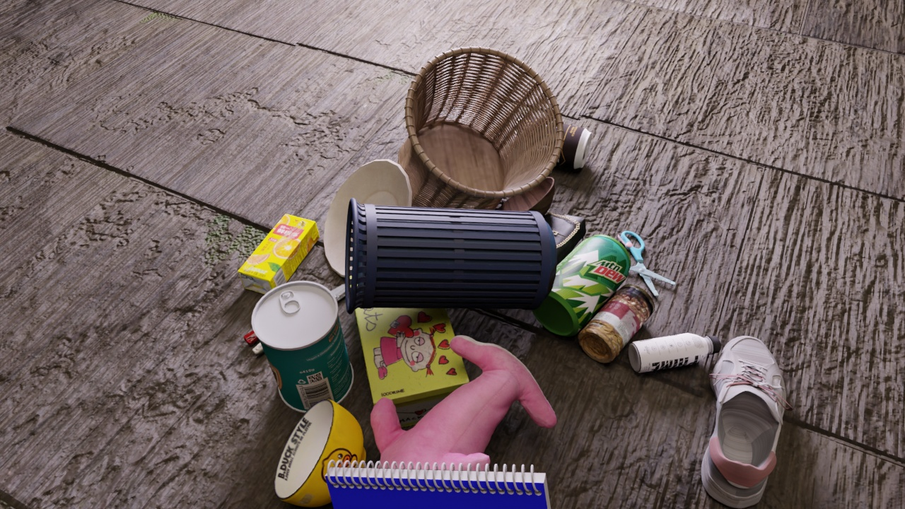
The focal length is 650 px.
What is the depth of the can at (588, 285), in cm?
90.6
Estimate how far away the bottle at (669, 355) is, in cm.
85.2
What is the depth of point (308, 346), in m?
0.756
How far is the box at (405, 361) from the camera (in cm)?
85.5
